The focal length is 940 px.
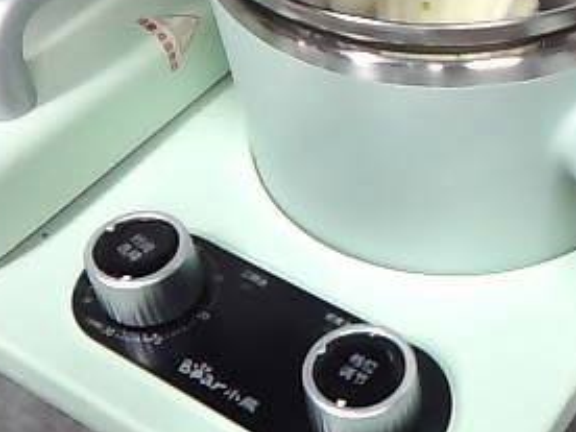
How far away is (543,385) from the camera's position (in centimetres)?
27.1

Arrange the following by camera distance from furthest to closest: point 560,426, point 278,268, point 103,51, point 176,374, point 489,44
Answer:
point 103,51 > point 278,268 > point 176,374 > point 560,426 > point 489,44

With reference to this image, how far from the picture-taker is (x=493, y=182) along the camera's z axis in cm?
27.2

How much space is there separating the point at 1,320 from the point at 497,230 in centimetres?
16.1

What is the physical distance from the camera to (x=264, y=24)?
268 mm

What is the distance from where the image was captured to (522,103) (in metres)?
0.25

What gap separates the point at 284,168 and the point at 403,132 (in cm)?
5.9

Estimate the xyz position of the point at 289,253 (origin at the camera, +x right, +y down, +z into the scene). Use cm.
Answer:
(0.0, 1.3, 32.1)

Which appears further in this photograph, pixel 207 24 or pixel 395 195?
pixel 207 24

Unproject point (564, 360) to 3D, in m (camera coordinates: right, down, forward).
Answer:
(0.084, 0.044, 0.276)

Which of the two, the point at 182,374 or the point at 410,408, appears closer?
the point at 410,408

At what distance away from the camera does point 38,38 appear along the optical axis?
34.9cm

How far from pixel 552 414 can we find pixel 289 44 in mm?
129

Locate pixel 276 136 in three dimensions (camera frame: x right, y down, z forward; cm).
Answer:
(-0.3, -2.5, 30.4)

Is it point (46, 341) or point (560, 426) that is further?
point (46, 341)

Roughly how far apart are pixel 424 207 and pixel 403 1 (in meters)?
0.07

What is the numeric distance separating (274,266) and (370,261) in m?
0.03

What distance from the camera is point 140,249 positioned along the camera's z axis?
0.30 metres

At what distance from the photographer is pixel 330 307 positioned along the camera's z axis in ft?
0.99

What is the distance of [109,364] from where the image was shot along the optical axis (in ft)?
0.97

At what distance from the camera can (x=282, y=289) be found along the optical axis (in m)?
0.31

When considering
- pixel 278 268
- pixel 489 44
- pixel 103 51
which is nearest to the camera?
pixel 489 44

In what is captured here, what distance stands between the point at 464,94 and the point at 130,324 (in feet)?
0.42
